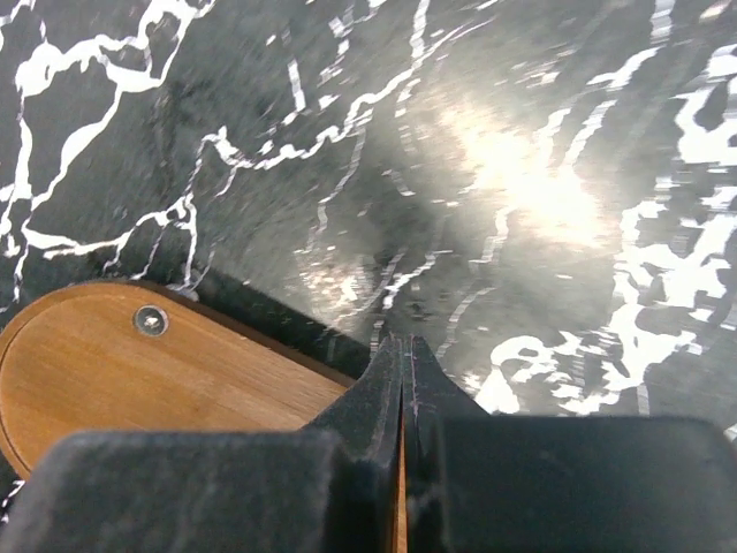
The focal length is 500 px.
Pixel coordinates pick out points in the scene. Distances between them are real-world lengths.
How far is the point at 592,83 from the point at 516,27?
35 mm

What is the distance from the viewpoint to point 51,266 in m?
0.214

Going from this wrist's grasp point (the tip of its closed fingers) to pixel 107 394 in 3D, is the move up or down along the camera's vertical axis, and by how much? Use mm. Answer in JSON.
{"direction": "down", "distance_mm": 25}

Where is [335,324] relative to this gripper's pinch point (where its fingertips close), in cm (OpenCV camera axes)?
(-1.8, 0.1, 6.0)

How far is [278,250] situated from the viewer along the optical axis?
205mm

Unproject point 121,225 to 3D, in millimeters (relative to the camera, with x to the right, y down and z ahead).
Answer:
(-98, -20, 208)

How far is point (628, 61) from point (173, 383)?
20.7cm

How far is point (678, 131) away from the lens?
0.181m

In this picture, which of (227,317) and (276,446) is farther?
(227,317)

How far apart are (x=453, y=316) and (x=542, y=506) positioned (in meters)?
0.176

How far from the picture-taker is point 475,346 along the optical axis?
206mm

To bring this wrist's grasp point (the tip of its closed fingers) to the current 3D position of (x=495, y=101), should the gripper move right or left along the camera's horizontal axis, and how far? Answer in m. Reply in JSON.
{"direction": "right", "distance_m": 0.043}

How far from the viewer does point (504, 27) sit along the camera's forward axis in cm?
17.9

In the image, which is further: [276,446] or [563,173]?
[563,173]

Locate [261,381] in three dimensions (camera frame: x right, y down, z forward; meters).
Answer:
(-0.039, 0.039, 0.188)

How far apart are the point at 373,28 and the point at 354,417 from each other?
15.2 centimetres

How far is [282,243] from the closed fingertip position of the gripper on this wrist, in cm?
7.5

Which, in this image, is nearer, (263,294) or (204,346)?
(204,346)

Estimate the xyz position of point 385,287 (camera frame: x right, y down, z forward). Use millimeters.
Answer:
(7, 5, 204)

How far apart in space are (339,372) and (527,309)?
0.267 feet

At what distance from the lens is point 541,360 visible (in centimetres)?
20.5

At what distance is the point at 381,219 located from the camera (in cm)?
19.8

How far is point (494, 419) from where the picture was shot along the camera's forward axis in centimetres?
3.4

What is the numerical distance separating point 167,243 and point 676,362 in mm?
217

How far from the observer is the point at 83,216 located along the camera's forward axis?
0.209m
